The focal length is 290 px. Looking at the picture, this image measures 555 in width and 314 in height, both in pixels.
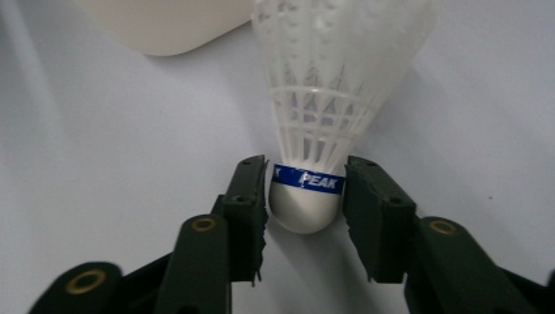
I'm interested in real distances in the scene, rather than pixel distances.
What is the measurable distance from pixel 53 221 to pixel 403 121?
16.1cm

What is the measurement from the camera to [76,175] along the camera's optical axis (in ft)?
0.427

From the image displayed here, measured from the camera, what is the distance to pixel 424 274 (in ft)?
0.202

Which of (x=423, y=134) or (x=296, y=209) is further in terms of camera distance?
(x=423, y=134)

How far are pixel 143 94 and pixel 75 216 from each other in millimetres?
63

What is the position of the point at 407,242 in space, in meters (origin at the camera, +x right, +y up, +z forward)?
(0.031, -0.021, 0.068)

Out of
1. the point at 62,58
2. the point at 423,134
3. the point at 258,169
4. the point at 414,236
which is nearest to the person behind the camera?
the point at 414,236

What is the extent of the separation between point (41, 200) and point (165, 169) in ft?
0.194

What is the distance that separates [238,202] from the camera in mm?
69

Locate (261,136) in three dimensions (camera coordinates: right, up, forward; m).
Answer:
(-0.007, 0.009, 0.127)

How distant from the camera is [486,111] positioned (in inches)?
4.78

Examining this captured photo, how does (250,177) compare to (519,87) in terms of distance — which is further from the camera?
(519,87)

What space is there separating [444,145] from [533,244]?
4.6 centimetres

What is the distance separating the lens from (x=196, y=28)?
123mm

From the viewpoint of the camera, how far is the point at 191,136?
131 mm

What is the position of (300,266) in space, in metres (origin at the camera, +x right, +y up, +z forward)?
(0.009, -0.042, 0.110)

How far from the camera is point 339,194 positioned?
0.282 ft

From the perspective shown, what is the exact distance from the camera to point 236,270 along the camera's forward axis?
0.230 ft

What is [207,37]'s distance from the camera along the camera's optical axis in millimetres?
131

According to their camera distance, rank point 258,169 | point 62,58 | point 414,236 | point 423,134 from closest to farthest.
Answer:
point 414,236 → point 258,169 → point 423,134 → point 62,58

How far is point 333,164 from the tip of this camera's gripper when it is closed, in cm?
3.2

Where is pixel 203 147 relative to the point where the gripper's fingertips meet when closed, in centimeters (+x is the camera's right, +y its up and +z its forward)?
(-4.2, 1.1, 1.6)

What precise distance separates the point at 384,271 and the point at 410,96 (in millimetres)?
86

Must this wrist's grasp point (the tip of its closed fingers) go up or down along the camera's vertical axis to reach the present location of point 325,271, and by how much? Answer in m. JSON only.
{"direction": "down", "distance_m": 0.037}

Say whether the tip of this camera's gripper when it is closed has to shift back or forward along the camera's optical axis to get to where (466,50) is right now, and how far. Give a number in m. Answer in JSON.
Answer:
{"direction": "forward", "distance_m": 0.018}

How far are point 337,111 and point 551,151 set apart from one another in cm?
10.3

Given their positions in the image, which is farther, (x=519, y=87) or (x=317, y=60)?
(x=519, y=87)
